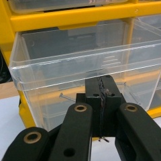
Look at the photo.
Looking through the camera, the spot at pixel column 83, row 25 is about 14.4cm away.
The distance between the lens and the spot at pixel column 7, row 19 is 11.6cm.
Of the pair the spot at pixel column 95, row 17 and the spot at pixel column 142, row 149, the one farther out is the spot at pixel column 95, row 17.
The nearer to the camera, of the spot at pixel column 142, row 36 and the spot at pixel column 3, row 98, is the spot at pixel column 142, row 36.
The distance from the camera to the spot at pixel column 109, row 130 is 8.7cm.
